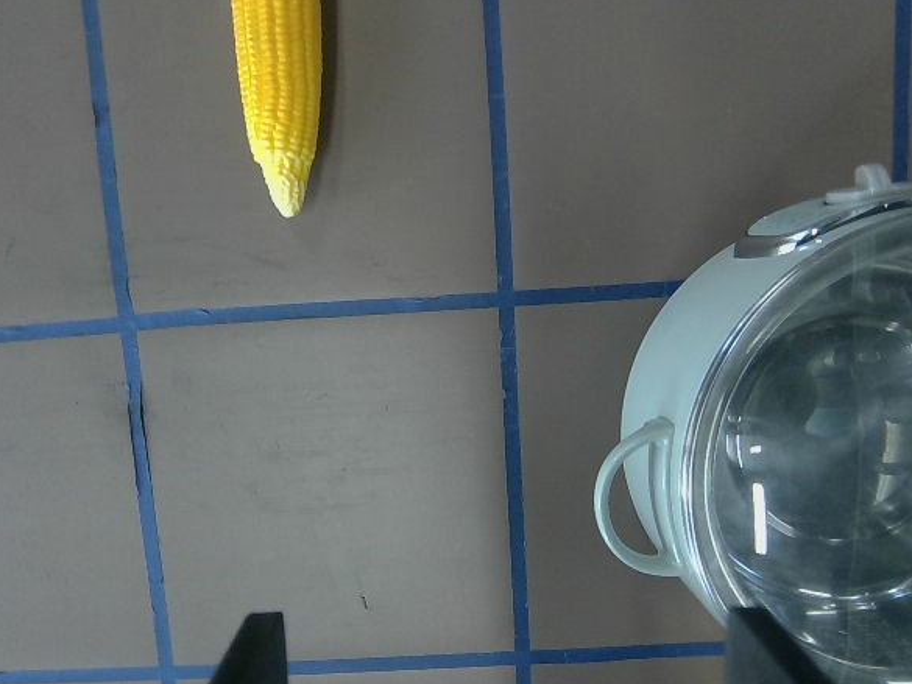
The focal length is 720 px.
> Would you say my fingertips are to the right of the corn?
Yep.
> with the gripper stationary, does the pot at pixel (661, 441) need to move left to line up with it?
Yep.
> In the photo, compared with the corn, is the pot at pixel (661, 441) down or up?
Down.
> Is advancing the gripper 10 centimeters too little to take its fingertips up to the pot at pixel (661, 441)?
Yep.
